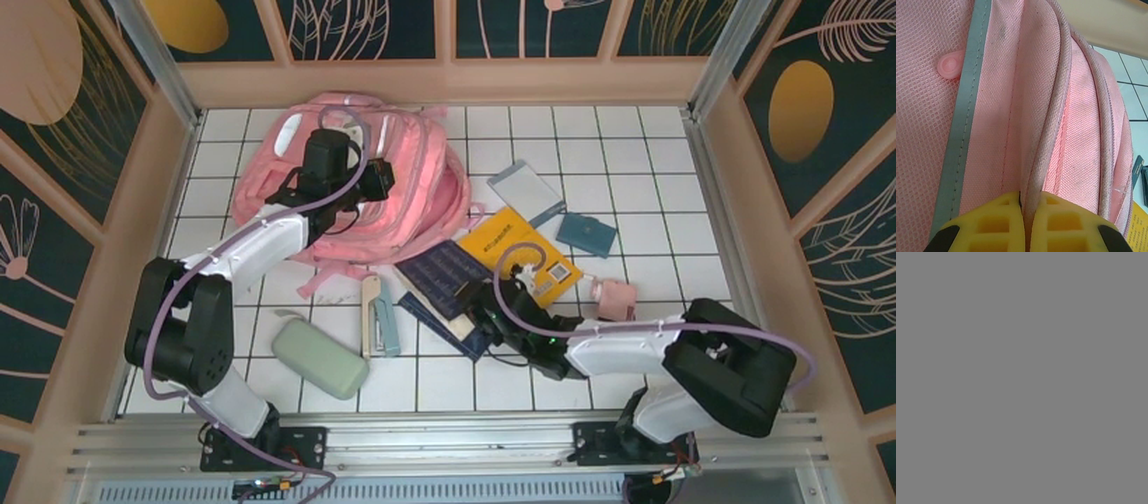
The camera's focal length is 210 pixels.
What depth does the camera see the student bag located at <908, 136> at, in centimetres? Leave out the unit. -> 11.0
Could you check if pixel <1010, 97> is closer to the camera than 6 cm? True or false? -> false
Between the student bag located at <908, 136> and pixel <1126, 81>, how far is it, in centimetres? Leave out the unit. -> 52.0
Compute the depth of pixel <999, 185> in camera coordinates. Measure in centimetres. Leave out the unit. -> 10.2
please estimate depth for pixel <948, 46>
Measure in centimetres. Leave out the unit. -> 12.2
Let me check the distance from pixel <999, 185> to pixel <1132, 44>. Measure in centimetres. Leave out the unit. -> 62.3
